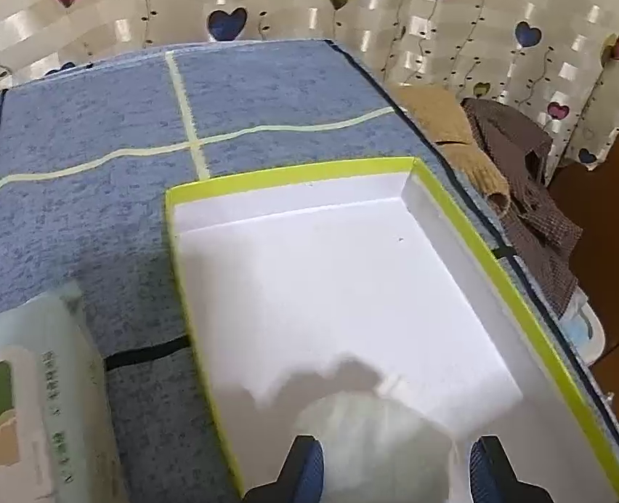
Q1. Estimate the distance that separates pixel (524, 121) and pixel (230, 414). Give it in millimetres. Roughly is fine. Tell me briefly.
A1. ~770 mm

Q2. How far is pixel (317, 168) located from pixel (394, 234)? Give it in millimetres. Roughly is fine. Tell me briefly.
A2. I'd say 61 mm.

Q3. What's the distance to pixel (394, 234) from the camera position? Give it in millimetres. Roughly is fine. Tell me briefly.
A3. Depth: 267 mm.

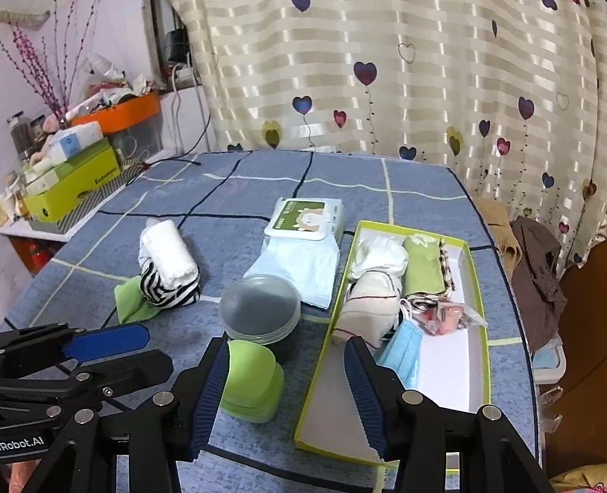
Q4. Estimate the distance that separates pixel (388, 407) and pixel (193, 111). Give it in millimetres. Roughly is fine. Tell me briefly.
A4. ~916 mm

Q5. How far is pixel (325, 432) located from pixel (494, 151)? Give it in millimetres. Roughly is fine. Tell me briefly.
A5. I'd say 780 mm.

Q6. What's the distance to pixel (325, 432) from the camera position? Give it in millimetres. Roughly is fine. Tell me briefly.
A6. Depth: 189 mm.

